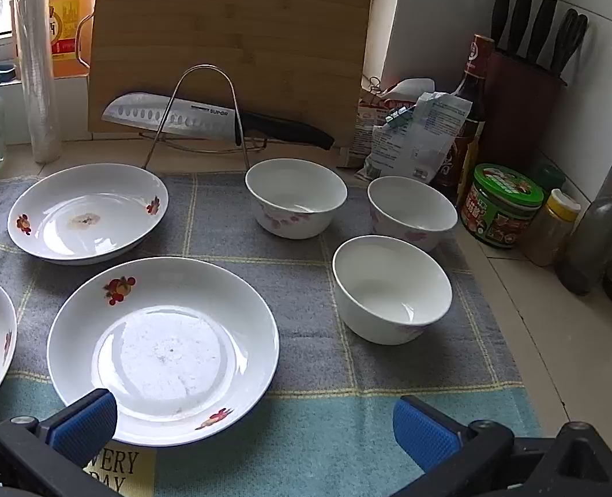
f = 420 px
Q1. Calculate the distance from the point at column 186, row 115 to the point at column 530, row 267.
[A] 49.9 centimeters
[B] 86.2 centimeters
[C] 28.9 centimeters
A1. [A]

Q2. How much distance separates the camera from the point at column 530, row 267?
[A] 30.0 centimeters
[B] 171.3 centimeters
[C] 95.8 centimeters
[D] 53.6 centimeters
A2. [D]

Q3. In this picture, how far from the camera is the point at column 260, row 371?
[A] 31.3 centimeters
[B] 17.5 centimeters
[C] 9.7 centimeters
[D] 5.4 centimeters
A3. [A]

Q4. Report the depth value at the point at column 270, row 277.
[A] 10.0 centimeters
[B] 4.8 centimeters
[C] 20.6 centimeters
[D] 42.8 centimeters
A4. [D]

